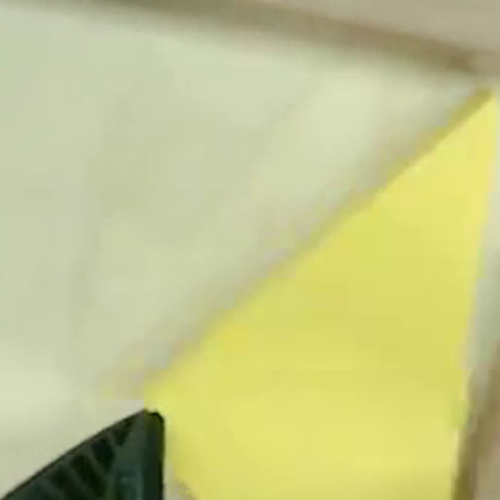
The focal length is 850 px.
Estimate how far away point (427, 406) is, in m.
0.121
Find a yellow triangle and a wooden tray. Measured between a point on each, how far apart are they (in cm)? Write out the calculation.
Yellow triangle: pixel (315, 410), depth ≈ 12.2 cm
Wooden tray: pixel (35, 107), depth ≈ 11.6 cm
Difference in the image plane ≈ 5.7 cm
Depth difference = 12.2 - 11.6 = 0.6 cm
Straight-line distance = sqrt(difference in the image plane^2 + depth difference^2) = sqrt(5.7^2 + 0.6^2) = 5.7 cm
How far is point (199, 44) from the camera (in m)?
0.111
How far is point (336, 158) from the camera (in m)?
0.116
